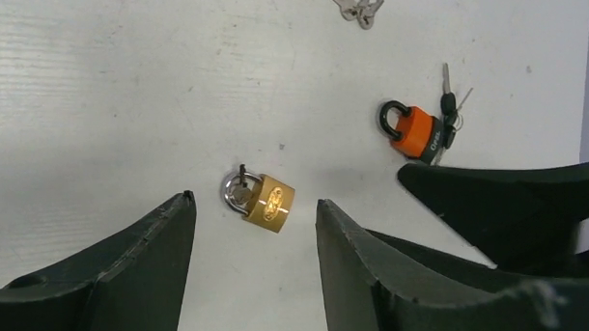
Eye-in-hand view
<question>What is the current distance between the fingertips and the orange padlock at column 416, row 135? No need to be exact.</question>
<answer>Roughly 0.28 m</answer>
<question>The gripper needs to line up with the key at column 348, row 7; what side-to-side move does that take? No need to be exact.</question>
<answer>0.07 m to the right</answer>
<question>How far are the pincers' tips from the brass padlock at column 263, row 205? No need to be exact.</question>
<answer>Roughly 0.16 m</answer>
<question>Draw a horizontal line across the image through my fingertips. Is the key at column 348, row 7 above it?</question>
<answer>Yes</answer>
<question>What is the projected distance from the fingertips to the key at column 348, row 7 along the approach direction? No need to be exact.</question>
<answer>Roughly 0.24 m</answer>
